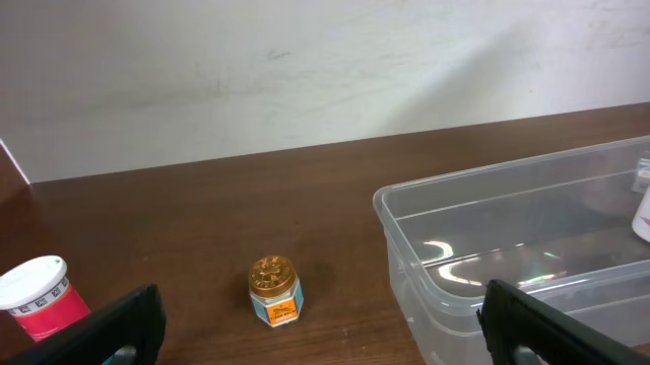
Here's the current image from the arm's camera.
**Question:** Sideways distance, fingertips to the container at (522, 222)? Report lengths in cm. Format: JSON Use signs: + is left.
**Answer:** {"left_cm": -19.5}

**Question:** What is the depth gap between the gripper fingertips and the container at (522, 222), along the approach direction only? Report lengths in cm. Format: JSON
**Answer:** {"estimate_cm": 20.3}

